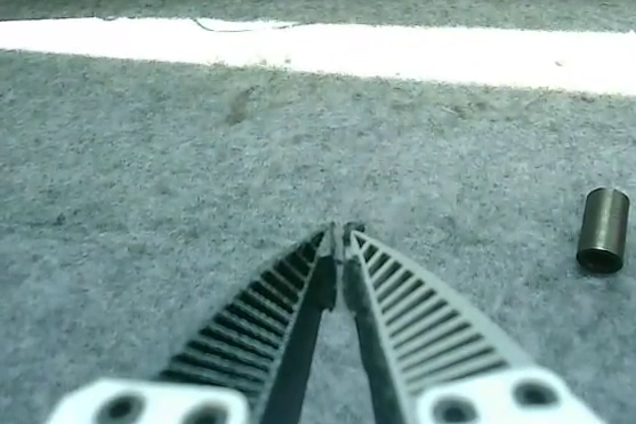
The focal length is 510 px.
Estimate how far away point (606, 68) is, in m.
0.301
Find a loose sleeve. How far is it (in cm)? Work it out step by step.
Location: (603, 230)
Edges: (598, 274), (607, 188)
Apparent span = sqrt((607 - 598)^2 + (274 - 188)^2) = 86 px
Physical span: about 3.8 cm
Depth = focal length * physical span / apparent span = 510 * 3.8 / 86 = 22.5 cm
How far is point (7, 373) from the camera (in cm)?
19.0
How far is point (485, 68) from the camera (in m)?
0.299
